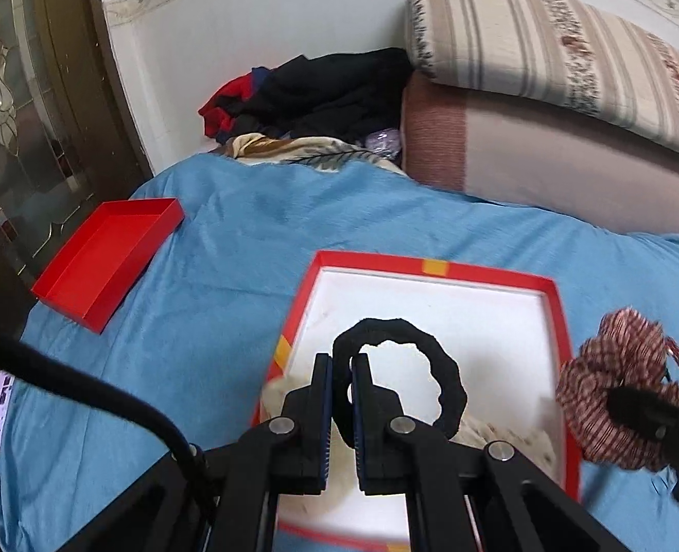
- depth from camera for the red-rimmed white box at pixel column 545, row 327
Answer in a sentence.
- The red-rimmed white box at pixel column 545, row 327 is at a depth of 0.270m.
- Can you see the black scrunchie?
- Yes.
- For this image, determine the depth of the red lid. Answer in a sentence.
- The red lid has a depth from the camera of 0.410m.
